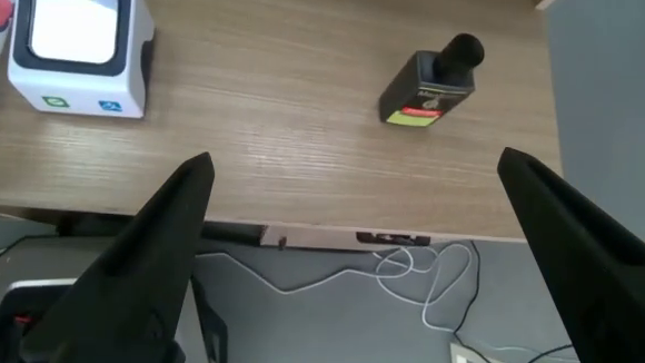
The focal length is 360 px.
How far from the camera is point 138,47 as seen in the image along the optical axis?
33.7 cm

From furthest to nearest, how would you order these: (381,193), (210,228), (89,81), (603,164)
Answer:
1. (603,164)
2. (210,228)
3. (381,193)
4. (89,81)

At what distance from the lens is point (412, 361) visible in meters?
1.094

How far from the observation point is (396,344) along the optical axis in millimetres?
1096

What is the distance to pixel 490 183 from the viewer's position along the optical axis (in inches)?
16.94

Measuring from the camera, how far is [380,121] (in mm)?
419

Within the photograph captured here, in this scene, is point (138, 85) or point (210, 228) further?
point (210, 228)

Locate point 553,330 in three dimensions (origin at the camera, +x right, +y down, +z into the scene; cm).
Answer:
(78.2, 50.4, 121.5)

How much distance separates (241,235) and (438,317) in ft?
2.189

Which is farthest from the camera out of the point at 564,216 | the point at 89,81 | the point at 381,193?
the point at 381,193

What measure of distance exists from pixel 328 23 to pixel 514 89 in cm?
26.0

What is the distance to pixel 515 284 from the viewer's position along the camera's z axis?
4.018ft

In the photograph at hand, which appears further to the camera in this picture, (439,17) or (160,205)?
(439,17)

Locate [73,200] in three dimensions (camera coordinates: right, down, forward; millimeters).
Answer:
(-230, 18, 334)

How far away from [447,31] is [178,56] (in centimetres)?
33.9

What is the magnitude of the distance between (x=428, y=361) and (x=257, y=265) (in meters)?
0.601

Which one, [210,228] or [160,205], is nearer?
[160,205]

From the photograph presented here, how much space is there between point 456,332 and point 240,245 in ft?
2.392

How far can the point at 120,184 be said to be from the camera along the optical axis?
1.136 feet

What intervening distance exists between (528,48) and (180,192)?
55.9 centimetres

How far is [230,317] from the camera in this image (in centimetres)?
101.4

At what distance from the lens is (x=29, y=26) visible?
30.4cm

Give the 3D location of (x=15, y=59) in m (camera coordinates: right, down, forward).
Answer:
(-0.254, -0.101, 0.298)
